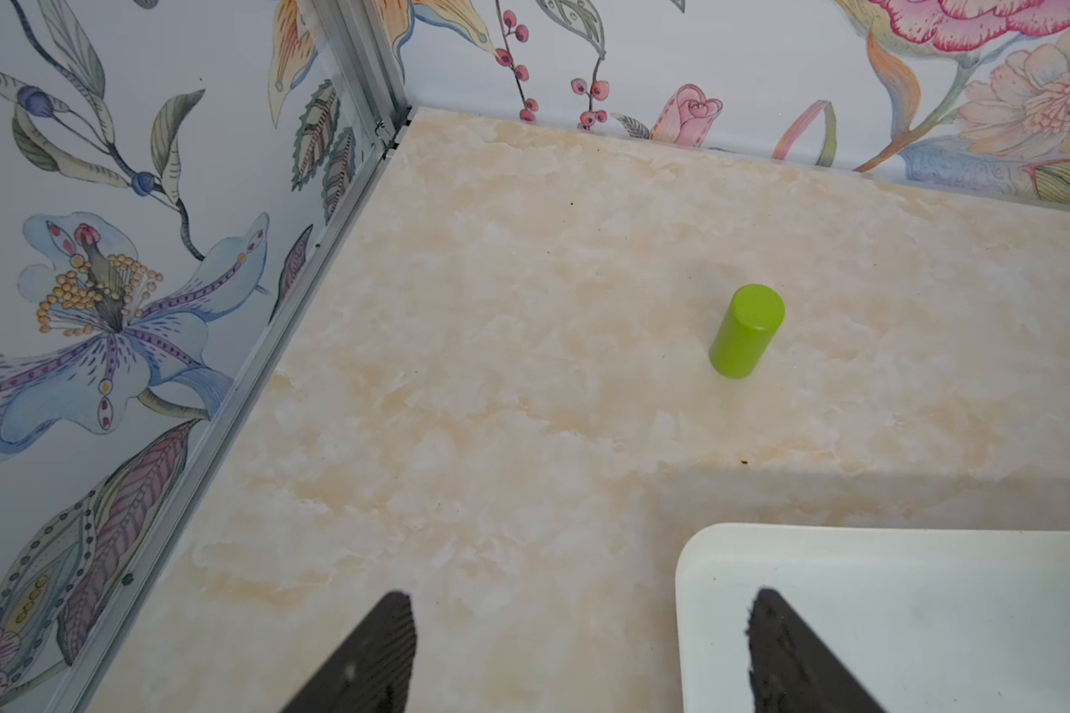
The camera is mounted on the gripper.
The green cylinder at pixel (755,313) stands 6 centimetres high.
